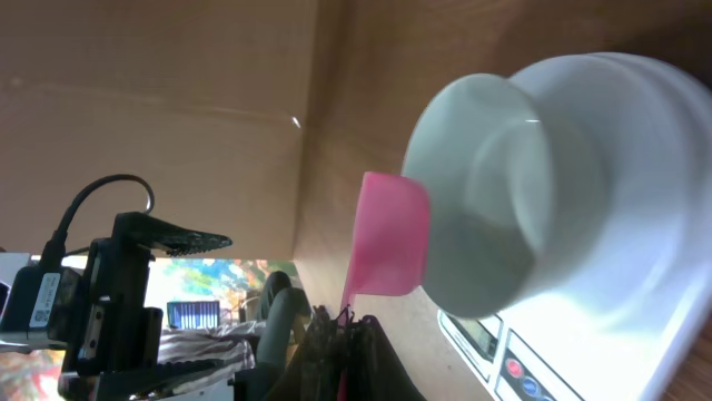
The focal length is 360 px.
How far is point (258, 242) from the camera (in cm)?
105.5
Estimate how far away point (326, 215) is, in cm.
73.6
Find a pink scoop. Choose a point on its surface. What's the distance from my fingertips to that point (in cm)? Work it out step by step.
Where the fingertips would meet: at (352, 332), depth ≈ 9.5 cm
Pink scoop: at (392, 224), depth ≈ 10.9 cm
Forward = object depth - fingertip depth = 10.9 - 9.5 = 1.4 cm
Right of the fingertips ≈ 1.2 cm
Down from the fingertips ≈ -2.7 cm
Distance = √(forward² + right² + down²) = √(1.4² + 1.2² + (-2.7)²) = 3.3 cm
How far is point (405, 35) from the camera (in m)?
0.438
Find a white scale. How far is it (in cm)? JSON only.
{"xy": [590, 343], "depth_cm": 17.8}
